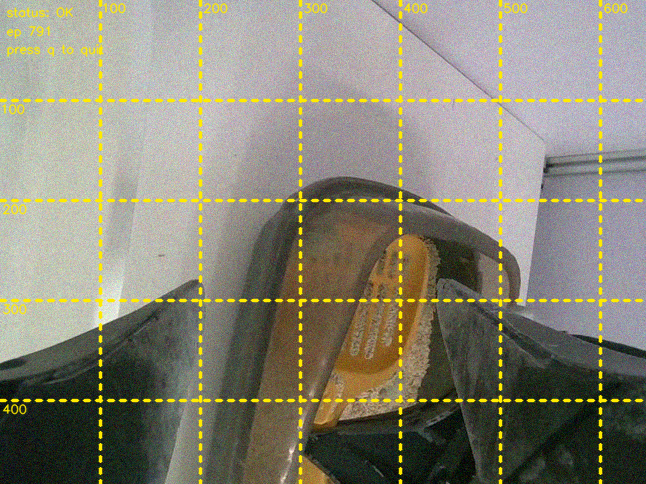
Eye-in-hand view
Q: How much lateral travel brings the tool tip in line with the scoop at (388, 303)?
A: Roughly 6.2 centimeters right.
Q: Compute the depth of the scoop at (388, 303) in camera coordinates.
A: Maybe 37.2 centimeters.
